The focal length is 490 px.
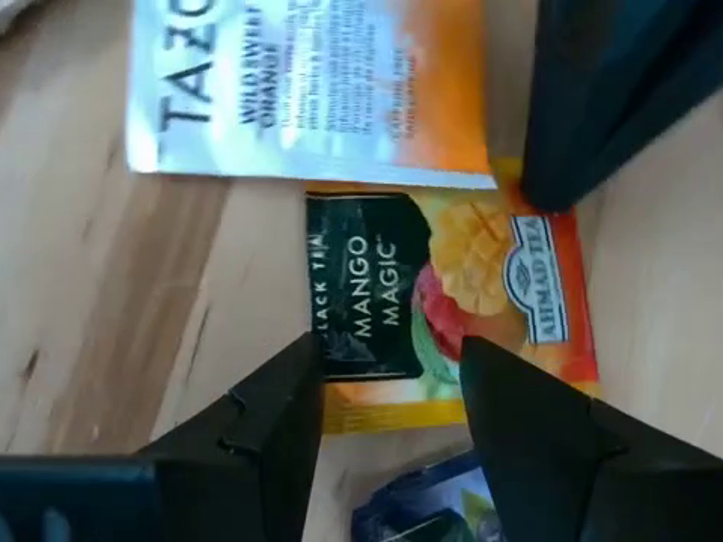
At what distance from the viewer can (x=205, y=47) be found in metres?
0.10

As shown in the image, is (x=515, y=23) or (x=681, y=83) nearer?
(x=681, y=83)

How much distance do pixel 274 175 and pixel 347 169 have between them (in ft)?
0.05

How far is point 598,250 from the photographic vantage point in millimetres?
132

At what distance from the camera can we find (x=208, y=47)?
0.320 ft

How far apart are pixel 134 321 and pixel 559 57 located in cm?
10.2

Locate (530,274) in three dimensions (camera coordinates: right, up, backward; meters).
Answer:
(0.043, -0.001, -0.124)

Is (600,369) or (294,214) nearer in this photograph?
(294,214)

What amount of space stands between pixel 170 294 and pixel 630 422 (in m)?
0.08

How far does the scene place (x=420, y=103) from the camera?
113 mm

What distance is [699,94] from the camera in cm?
10.2

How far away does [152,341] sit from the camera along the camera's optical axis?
94mm

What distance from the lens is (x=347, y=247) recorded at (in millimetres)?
107

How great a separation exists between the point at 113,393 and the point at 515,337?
0.09 meters

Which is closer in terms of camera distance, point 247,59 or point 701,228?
point 247,59

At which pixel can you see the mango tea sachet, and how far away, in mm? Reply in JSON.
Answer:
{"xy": [452, 294], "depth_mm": 116}

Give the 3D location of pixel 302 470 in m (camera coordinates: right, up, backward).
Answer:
(-0.010, -0.034, -0.081)

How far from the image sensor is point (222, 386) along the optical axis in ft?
0.32
